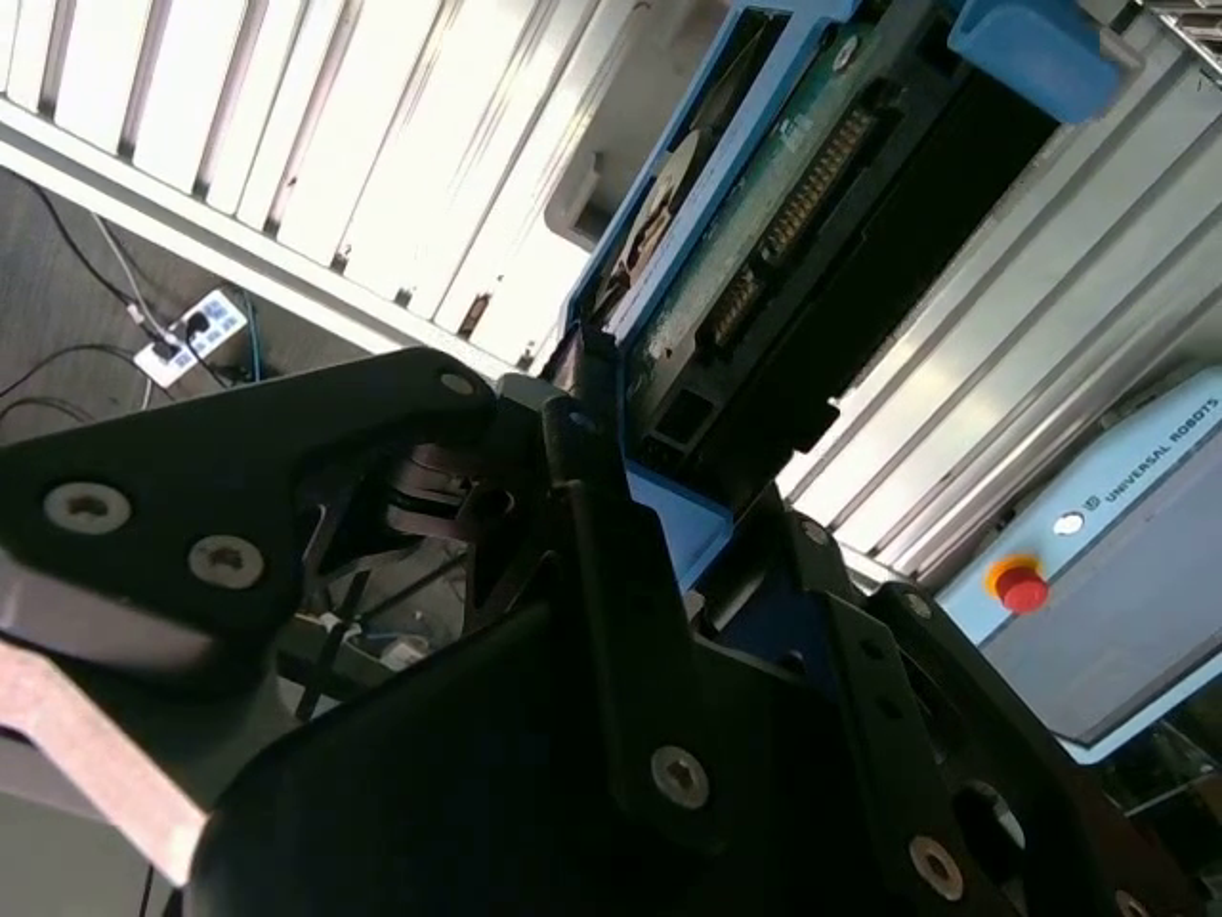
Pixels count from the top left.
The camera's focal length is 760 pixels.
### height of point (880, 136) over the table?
12.3 inches

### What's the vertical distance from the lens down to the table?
16.6 inches

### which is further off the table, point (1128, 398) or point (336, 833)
point (336, 833)

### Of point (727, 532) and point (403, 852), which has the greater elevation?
point (403, 852)

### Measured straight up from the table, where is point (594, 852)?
15.2 inches

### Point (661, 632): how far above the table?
14.3 inches

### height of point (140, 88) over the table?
0.0 inches

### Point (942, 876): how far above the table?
15.1 inches

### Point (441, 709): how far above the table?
14.8 inches

